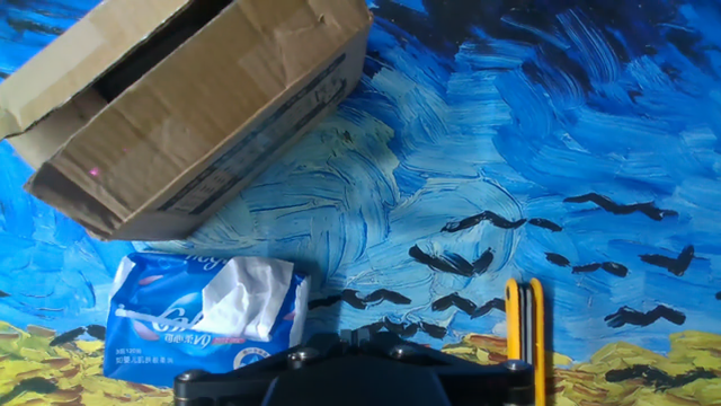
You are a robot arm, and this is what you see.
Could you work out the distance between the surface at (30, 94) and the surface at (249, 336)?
~21.1 centimetres

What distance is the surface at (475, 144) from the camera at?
~43.5 centimetres

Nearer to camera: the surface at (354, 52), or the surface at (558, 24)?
the surface at (354, 52)

